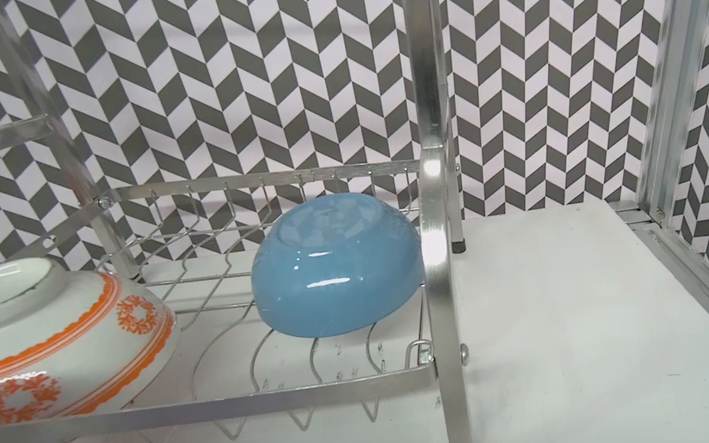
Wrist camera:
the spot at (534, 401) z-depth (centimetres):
24.1
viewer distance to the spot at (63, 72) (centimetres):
46.7
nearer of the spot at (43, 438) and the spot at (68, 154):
spot at (43, 438)
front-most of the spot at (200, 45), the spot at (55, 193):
spot at (200, 45)
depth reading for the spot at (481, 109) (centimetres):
43.1
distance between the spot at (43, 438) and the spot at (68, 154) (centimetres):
25.4
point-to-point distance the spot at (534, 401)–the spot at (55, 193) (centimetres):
49.0
